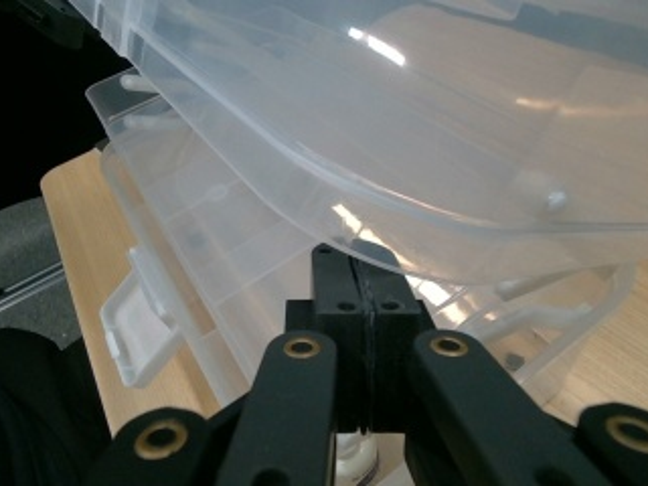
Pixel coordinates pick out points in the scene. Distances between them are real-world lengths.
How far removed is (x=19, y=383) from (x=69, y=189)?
0.234 meters

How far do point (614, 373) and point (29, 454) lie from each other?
370mm

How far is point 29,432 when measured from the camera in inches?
11.62

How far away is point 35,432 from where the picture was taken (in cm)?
29.8

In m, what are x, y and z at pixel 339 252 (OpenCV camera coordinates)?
(0.004, 0.002, 0.115)

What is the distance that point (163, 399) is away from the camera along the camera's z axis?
297mm

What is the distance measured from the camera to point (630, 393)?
0.831ft

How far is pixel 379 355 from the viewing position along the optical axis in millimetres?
79

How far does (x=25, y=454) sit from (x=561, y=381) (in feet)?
1.116

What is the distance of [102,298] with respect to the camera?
0.370 metres

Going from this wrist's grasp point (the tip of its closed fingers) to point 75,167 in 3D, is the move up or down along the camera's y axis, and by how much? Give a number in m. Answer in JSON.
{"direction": "up", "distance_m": 0.099}

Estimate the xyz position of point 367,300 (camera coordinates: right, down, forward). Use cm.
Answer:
(0.9, 1.1, 8.7)

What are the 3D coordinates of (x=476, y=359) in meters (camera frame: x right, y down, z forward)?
(0.023, 0.018, 0.067)

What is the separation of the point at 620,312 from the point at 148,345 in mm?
293

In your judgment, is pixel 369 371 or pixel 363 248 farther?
pixel 363 248

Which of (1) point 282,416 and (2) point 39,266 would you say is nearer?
(1) point 282,416

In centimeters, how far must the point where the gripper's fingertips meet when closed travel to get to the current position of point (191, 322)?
13.5

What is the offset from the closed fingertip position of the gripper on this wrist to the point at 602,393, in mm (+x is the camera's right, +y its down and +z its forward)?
(154, 80, 143)

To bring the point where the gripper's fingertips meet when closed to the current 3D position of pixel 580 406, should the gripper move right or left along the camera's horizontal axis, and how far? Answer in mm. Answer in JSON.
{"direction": "right", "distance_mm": 140}

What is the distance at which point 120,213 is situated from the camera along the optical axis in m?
0.445

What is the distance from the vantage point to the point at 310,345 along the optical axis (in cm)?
7.1

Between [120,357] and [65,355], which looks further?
[65,355]

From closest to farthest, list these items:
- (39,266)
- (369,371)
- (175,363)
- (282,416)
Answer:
1. (282,416)
2. (369,371)
3. (175,363)
4. (39,266)

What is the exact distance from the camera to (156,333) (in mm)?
243

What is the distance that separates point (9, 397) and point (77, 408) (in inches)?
2.22

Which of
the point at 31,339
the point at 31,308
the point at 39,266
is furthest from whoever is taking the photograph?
the point at 39,266

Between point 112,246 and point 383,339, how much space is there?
15.64 inches
